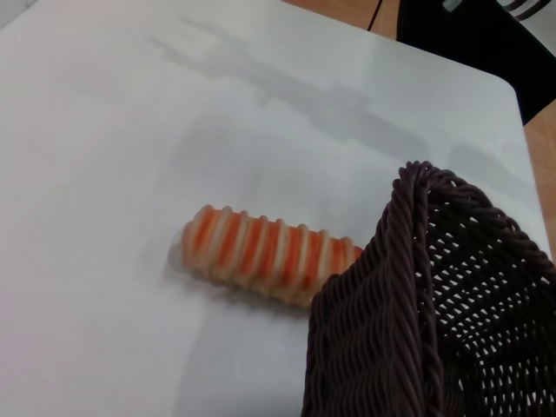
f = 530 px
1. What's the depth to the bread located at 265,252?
I'd estimate 35.6 cm.
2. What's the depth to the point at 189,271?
I'd estimate 37.6 cm.
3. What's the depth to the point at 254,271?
I'd estimate 35.4 cm.
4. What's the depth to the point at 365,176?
I'd estimate 50.1 cm.
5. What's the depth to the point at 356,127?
I'd estimate 54.7 cm.
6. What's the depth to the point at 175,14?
I'd estimate 59.4 cm.
